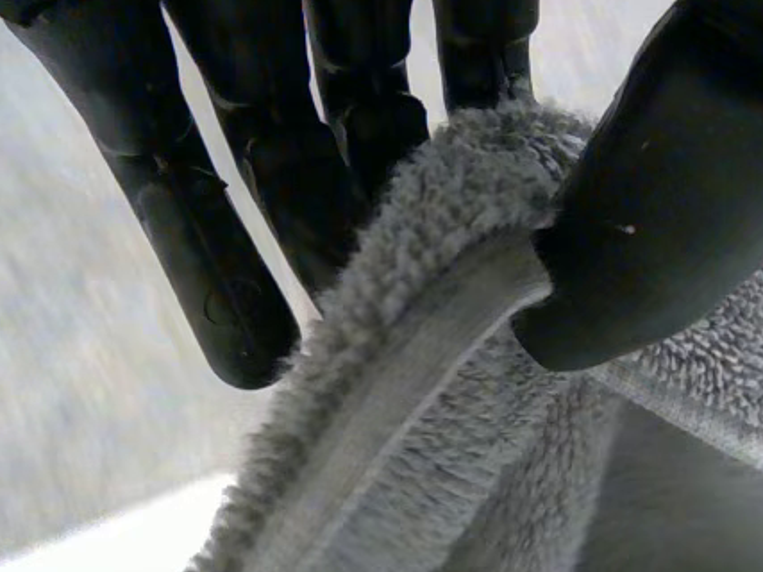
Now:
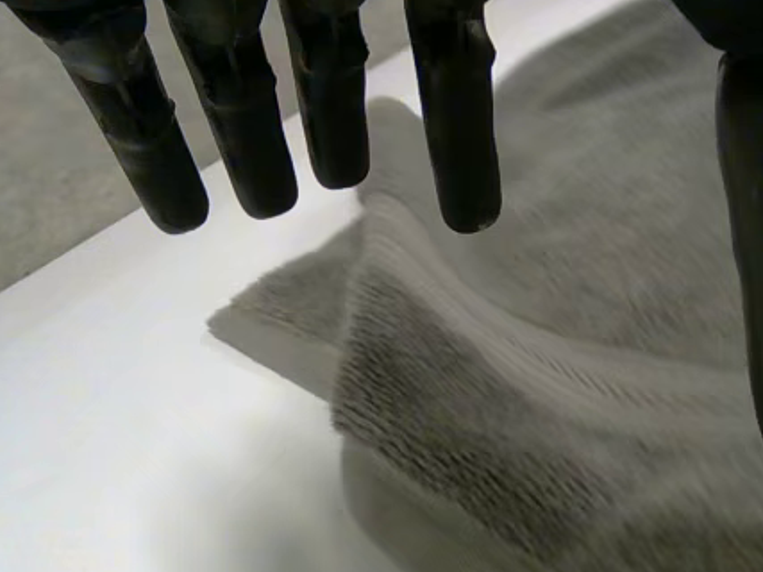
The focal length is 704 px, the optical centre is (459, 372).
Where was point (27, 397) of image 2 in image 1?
out of view
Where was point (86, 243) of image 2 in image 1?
[148, 511]
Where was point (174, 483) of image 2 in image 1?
out of view
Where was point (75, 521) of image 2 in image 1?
out of view
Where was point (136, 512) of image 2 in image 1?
out of view
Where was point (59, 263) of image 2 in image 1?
[115, 529]
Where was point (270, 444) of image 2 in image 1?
out of view
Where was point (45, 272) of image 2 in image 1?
[98, 537]
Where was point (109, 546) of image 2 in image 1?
out of view
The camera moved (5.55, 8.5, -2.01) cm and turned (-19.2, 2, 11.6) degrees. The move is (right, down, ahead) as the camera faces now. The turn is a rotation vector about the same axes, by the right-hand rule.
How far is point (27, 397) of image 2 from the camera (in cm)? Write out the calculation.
In image 1: out of view, so can't triangulate
Estimated depth ≈ 37.8 cm
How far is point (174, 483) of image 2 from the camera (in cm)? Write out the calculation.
In image 1: out of view, so can't triangulate
Estimated depth ≈ 26.5 cm
